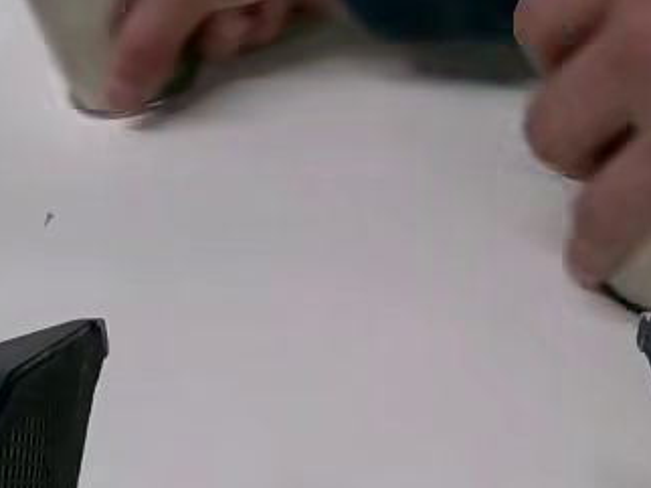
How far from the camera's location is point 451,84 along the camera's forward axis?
0.282 m

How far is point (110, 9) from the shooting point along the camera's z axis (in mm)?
277

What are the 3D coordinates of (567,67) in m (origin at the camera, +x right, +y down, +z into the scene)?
(0.058, -0.042, 0.196)

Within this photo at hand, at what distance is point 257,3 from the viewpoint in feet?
0.965

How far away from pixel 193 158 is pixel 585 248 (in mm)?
144

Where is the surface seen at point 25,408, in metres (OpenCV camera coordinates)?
(-0.029, 0.016, 0.074)

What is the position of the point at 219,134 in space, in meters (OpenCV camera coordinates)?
(-0.039, -0.040, 0.293)

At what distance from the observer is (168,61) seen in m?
0.287

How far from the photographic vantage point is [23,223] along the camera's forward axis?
0.932ft

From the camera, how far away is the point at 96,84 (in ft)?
0.971

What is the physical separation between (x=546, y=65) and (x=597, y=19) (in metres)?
0.021

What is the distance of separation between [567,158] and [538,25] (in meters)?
0.034

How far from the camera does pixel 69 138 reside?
12.07 inches

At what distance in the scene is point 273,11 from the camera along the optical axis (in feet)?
0.986

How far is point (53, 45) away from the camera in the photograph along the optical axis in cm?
28.6
